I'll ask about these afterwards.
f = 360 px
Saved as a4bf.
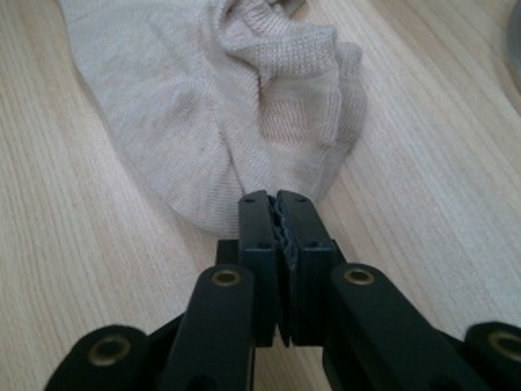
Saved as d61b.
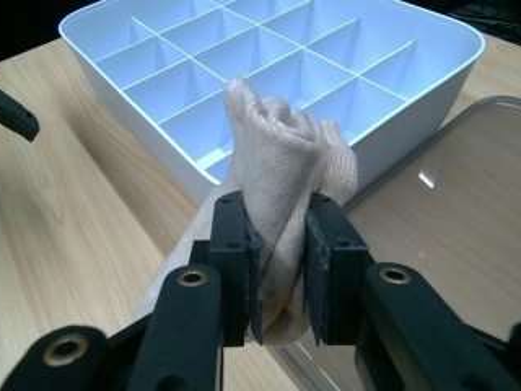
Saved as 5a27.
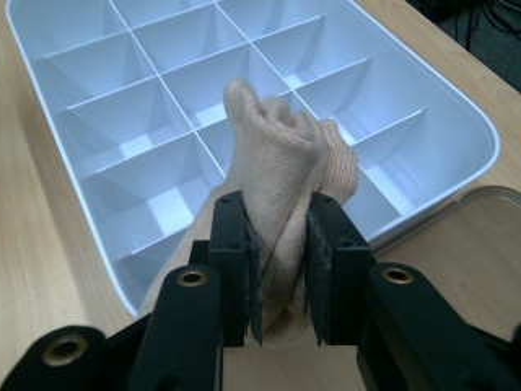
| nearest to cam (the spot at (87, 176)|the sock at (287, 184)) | sock at (287, 184) |
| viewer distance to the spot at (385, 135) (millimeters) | 258 |
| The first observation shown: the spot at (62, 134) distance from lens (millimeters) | 126 |
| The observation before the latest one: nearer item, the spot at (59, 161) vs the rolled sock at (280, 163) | rolled sock at (280, 163) |
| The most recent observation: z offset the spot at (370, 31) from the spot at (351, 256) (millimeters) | 203 |
